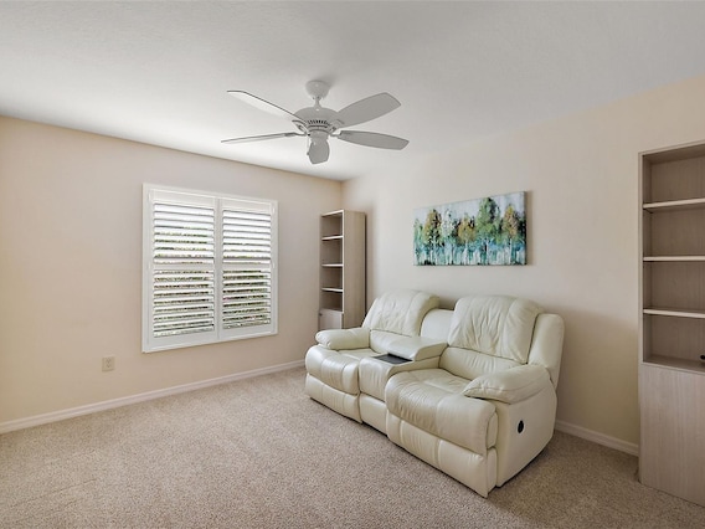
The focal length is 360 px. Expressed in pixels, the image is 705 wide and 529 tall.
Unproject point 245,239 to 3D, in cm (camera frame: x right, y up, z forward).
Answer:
(-124, 30, 430)

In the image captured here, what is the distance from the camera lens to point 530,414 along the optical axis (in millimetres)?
2256

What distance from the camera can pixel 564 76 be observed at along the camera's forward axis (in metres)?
2.25

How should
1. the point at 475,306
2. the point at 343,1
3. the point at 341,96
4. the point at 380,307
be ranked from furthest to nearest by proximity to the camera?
the point at 380,307 > the point at 475,306 > the point at 341,96 > the point at 343,1

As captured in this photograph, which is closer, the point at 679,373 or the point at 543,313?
the point at 679,373

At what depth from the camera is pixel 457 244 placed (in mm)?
3581

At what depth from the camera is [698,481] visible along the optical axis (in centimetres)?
190

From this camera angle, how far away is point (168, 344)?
380 centimetres

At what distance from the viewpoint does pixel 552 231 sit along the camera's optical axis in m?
2.91

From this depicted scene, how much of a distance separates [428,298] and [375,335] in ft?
2.17

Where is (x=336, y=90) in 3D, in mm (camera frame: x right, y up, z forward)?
(-100, 1182, 2465)

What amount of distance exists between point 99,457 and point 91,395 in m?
1.02

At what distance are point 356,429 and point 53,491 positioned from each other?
1.94 m

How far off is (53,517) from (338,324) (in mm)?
2980

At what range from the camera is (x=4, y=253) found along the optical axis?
3.04 metres

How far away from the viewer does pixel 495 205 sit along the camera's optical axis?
10.7 feet

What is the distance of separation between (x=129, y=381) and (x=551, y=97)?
4.39 m

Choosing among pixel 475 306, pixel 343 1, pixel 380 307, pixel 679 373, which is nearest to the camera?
pixel 343 1

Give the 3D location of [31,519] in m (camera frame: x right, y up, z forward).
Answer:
(-1.68, -1.34, 1.99)

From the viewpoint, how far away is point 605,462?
2357 mm

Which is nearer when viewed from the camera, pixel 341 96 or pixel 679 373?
pixel 679 373

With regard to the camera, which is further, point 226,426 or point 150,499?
point 226,426

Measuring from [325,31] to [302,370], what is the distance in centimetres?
375
